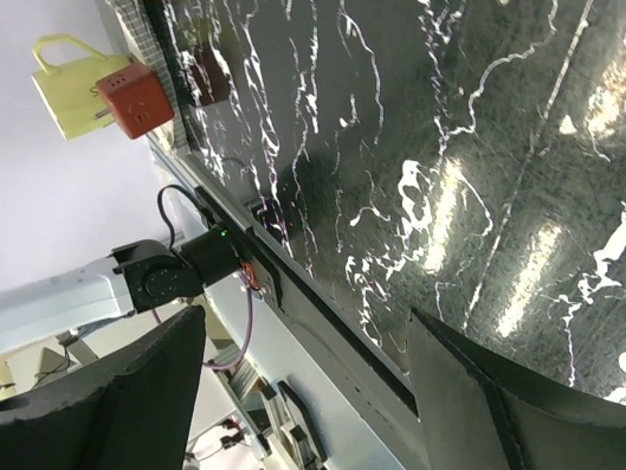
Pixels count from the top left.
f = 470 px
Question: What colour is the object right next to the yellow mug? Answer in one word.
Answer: Red

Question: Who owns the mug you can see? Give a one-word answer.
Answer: Unknown

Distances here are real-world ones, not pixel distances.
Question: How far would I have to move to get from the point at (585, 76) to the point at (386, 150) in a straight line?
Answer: Around 115 millimetres

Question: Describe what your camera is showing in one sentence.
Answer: A dark, shiny marble-patterned surface with white veins fills much of the view, with a yellow mug, a red block and a white and black robot arm along the left, and two dark gripper fingers at the bottom.

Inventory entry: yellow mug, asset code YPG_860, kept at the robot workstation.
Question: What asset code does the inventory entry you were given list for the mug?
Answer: YPG_860

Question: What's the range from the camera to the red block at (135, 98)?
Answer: Around 493 millimetres

